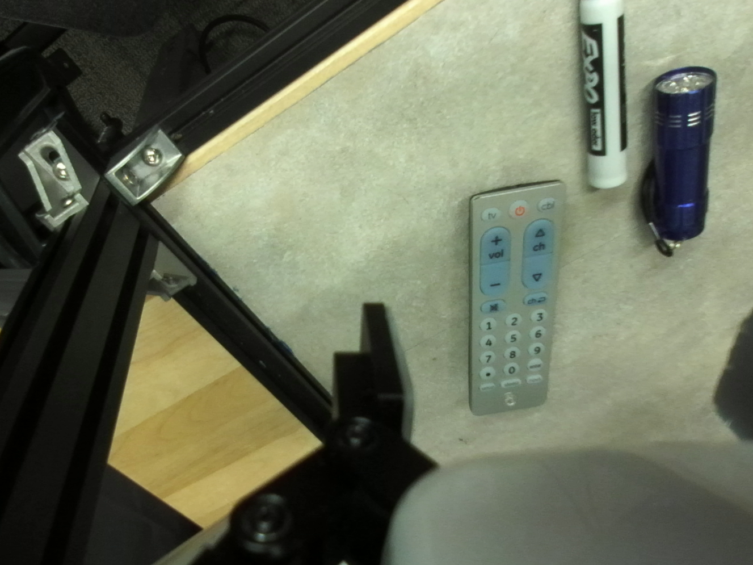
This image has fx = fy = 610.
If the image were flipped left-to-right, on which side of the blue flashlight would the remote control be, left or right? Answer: right
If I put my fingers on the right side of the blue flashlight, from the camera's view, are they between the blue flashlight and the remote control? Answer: no
